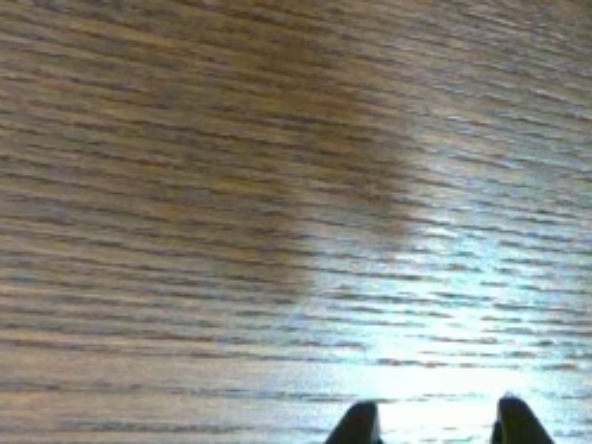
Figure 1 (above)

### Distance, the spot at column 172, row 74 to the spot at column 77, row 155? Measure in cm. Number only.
1.4

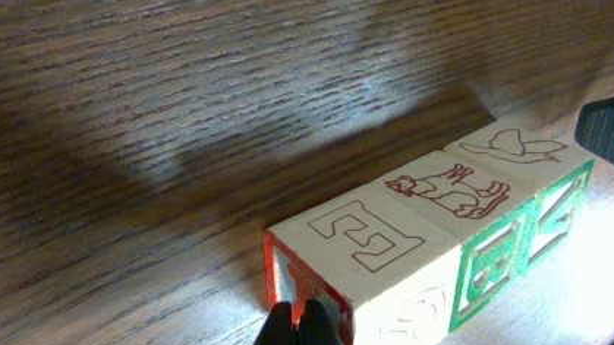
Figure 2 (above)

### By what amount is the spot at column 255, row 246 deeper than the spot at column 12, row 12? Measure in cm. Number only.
4.6

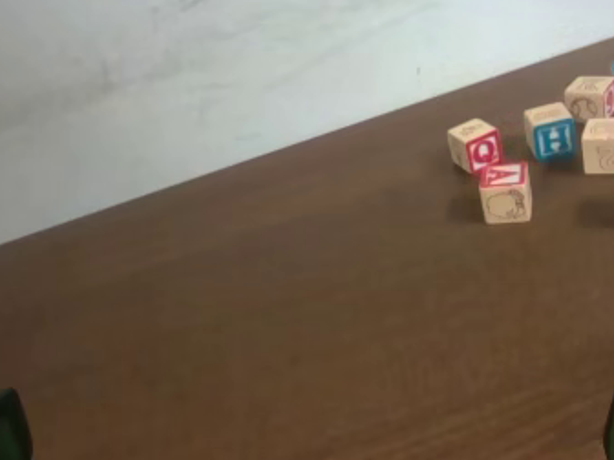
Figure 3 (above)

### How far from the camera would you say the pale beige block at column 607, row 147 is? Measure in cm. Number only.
39.8

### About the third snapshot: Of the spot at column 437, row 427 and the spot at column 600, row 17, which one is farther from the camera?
spot at column 600, row 17

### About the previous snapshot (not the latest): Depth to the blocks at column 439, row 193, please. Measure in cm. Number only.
11.7

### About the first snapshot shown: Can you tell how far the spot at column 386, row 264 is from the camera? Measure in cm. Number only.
10.7

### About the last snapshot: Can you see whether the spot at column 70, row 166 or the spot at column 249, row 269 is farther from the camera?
spot at column 70, row 166

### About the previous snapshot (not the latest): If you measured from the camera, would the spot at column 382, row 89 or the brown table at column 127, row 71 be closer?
brown table at column 127, row 71

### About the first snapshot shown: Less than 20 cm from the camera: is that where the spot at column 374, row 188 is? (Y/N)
Y.

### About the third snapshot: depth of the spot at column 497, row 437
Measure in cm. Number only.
27.7

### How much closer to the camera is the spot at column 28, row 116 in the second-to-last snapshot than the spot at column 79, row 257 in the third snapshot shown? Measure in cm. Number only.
50.0

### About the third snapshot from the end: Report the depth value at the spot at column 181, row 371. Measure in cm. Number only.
11.1

